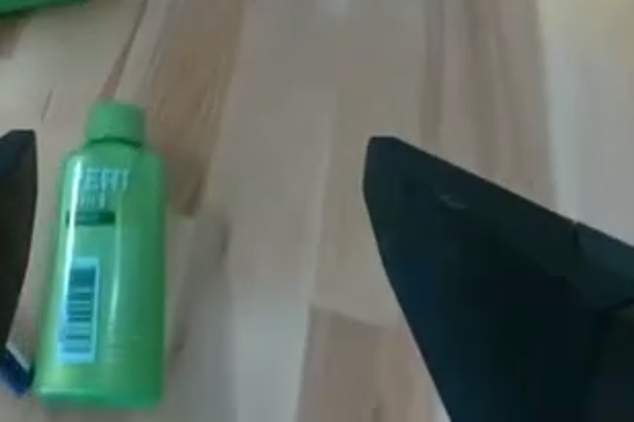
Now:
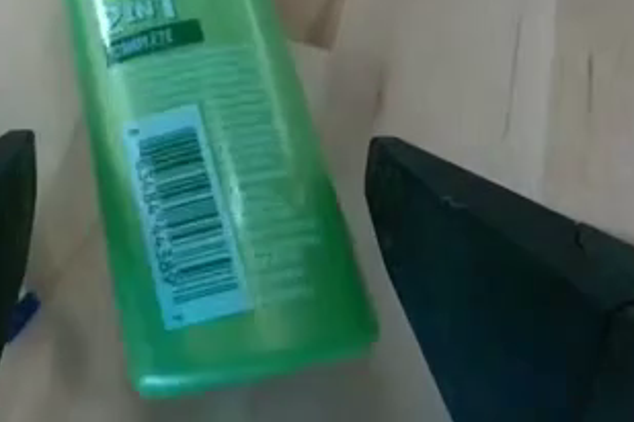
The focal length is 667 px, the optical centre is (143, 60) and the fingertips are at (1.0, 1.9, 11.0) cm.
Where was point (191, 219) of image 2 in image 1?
[80, 313]
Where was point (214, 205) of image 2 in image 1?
[92, 308]
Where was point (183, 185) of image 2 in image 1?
[82, 295]
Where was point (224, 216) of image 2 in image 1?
[95, 315]
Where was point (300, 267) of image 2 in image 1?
[125, 349]
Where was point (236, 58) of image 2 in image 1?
[126, 235]
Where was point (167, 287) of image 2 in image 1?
[60, 343]
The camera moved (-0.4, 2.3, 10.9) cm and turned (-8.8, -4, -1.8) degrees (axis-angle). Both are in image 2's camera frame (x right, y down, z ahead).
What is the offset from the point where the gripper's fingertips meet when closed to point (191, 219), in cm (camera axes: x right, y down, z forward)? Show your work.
In image 1: (80, 313)
Lens distortion: too large to triangulate
Depth by eye: about 9.7 cm
Right of the camera = (x - centre x) * depth / focal length = (191 - 143) * 9.7 / 667 = 0.7 cm
Down from the camera = (y - centre y) * depth / focal length = (219 - 60) * 9.7 / 667 = 2.3 cm
Offset = (right, down, depth) - fingertips = (0.7, 2.3, 9.7) - (1.0, 1.9, 11.0) = (-0.3, 0.4, -1.3) cm
Would the fingertips close on that exact spot? yes
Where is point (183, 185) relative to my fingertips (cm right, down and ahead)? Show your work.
In image 1: (82, 295)
Lens distortion: too large to triangulate
Depth by eye: about 9.9 cm
Right of the camera = (x - centre x) * depth / focal length = (183 - 143) * 9.9 / 667 = 0.6 cm
Down from the camera = (y - centre y) * depth / focal length = (185 - 60) * 9.9 / 667 = 1.9 cm
Offset = (right, down, depth) - fingertips = (0.6, 1.9, 9.9) - (1.0, 1.9, 11.0) = (-0.4, 0.0, -1.1) cm
Would the fingertips close on that exact spot? yes
